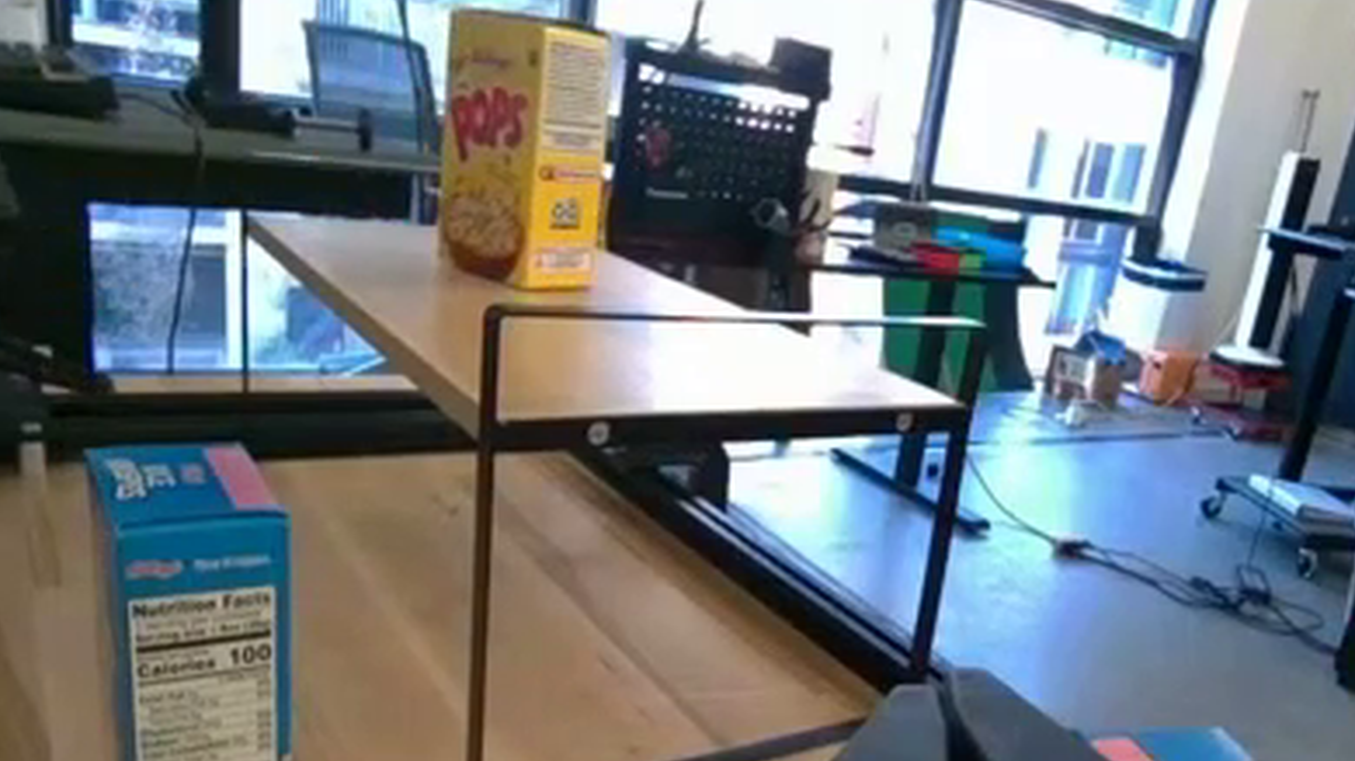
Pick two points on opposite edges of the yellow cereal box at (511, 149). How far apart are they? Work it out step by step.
Real size: about 8.1 cm
Opposite edges: (447, 145), (603, 155)
Size in the image = sqrt((603 - 447)^2 + (155 - 145)^2) = 156 px
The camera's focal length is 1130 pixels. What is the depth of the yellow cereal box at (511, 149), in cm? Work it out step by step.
Depth = focal length * real size / size in the image = 1130 * 8.1 / 156 = 58.7 cm
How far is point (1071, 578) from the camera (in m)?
3.244
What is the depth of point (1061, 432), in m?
4.738
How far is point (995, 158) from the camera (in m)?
4.628
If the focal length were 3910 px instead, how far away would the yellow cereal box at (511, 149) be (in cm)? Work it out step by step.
Depth = focal length * real size / size in the image = 3910 * 8.1 / 156 = 203.0 cm
